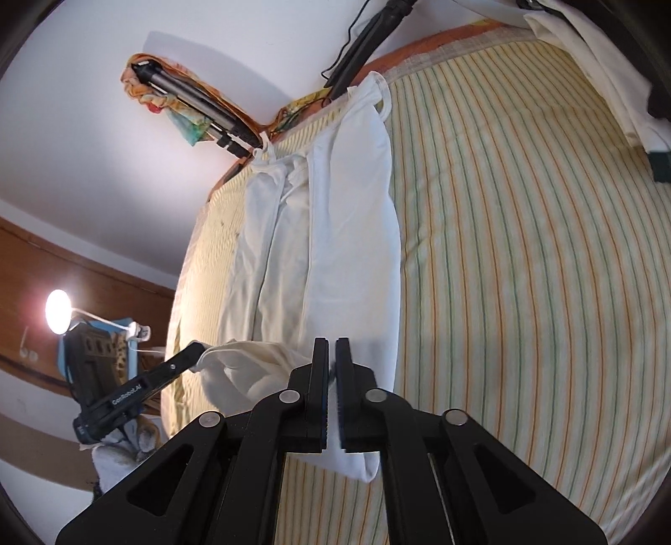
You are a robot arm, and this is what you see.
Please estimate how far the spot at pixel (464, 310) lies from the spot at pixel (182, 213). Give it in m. 0.979 meters
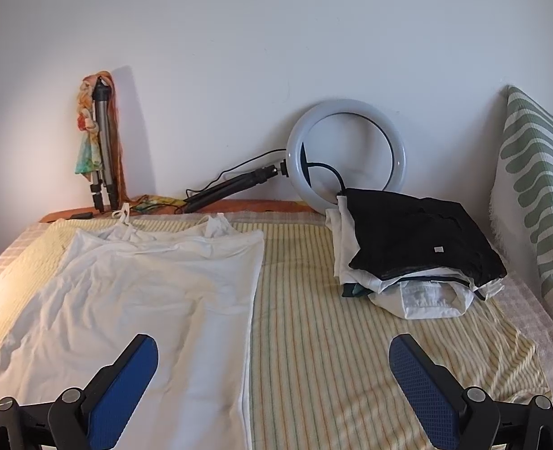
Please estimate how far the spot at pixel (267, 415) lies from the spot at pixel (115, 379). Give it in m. 0.187 meters
